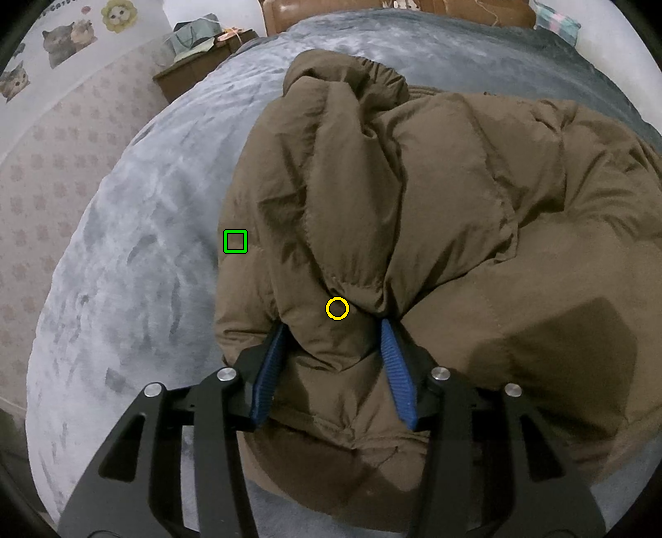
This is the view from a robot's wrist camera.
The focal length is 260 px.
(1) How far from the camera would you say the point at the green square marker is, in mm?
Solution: From the viewpoint of this photo, the point at the green square marker is 118 millimetres away.
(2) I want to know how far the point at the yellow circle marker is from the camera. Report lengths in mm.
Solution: Looking through the camera, the point at the yellow circle marker is about 104 millimetres away.
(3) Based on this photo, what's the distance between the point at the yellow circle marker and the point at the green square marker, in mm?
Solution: The 3D distance between the point at the yellow circle marker and the point at the green square marker comes to 59 millimetres.
